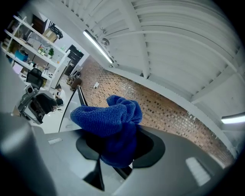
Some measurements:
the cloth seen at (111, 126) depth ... 2.7 inches
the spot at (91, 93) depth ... 101.9 inches
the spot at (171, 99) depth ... 44.0 inches
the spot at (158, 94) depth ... 51.6 inches
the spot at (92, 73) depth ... 125.5 inches
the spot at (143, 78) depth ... 63.6 inches
